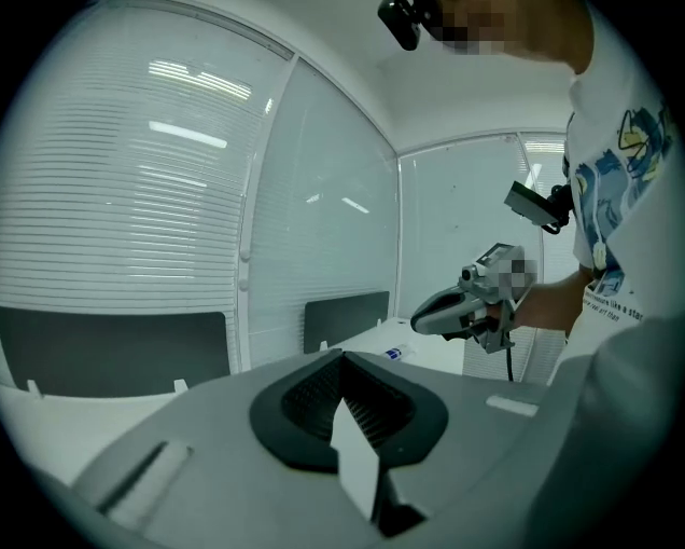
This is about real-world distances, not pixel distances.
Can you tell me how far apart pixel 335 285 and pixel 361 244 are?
32.0cm

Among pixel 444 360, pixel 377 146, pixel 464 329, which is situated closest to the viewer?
pixel 464 329

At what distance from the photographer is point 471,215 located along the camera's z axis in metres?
1.008

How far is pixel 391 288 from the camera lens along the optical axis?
1312mm

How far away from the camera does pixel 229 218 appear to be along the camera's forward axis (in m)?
0.431

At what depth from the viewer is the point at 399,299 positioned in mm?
1385

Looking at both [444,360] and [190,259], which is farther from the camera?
[444,360]

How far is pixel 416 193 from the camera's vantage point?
1.278 meters

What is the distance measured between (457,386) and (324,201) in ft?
2.627

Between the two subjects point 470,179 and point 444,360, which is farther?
point 470,179

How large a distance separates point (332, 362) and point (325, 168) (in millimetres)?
861

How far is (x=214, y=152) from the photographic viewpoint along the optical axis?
357mm

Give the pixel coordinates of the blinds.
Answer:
(126, 193)

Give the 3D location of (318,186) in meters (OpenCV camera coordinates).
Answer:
(-0.113, -0.412, 0.698)

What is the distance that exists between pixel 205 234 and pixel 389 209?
1.236m

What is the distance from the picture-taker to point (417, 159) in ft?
4.100

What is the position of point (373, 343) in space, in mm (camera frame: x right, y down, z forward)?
(163, 367, 821)

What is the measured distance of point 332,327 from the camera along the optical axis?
2.484ft
